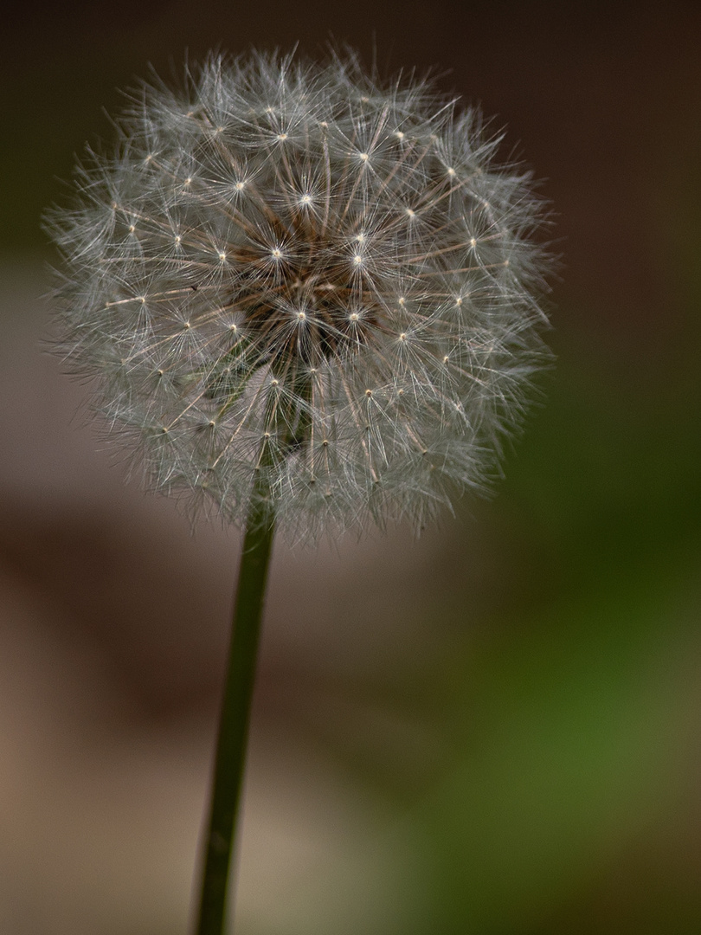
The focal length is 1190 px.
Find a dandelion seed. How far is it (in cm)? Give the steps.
Pixel: (304, 291)
Edge pixels: (86, 167), (521, 418)
Size in the image = √((521 − 86)² + (418 − 167)²) = 502 px
Real size ≈ 4.4 cm
Depth = focal length × real size / size in the image = 1190 × 4.4 / 502 = 10.4 cm
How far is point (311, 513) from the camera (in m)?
0.10
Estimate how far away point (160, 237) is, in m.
0.10
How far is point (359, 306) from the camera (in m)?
0.10
